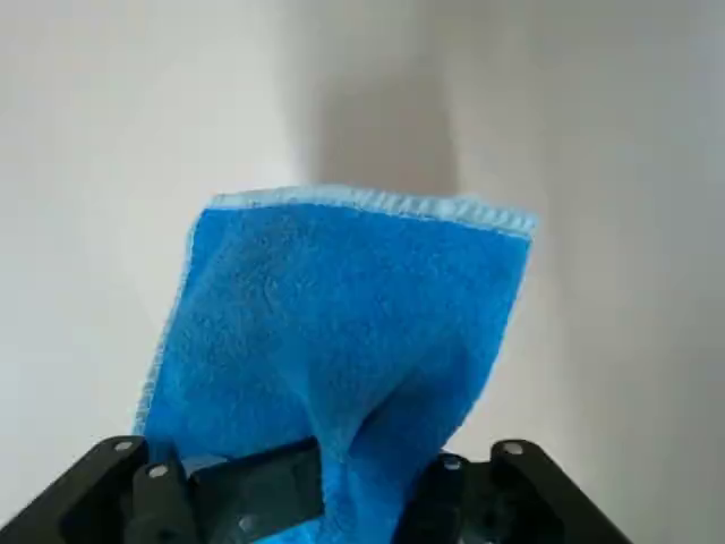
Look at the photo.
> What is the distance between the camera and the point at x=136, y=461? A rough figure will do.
around 10 centimetres
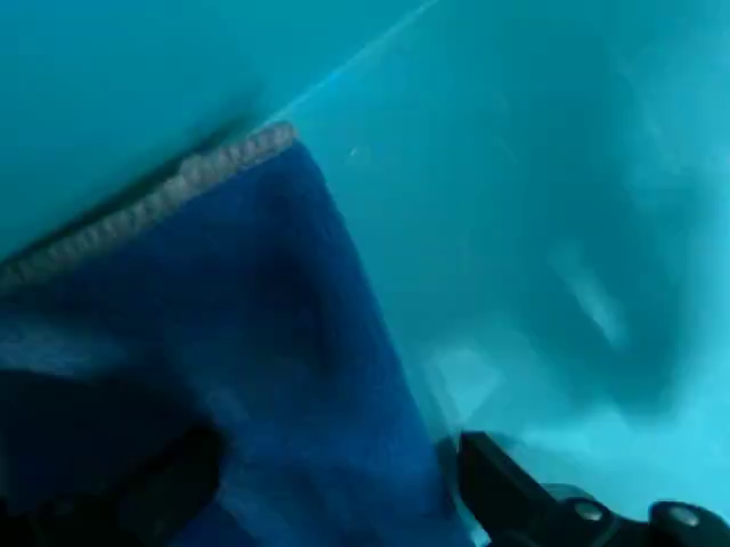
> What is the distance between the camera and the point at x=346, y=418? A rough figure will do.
around 13 centimetres
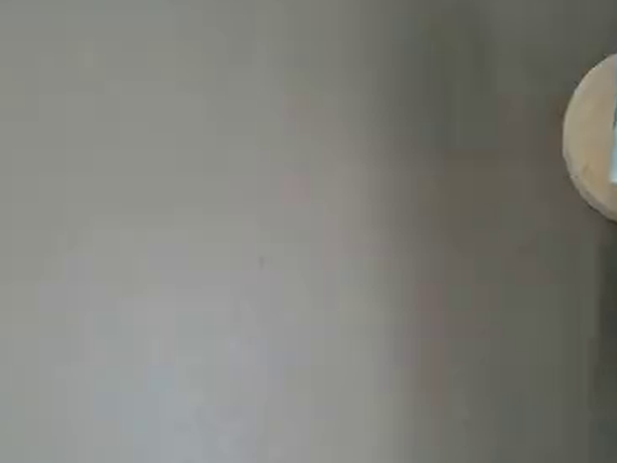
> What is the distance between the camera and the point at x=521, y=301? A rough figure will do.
around 57 centimetres
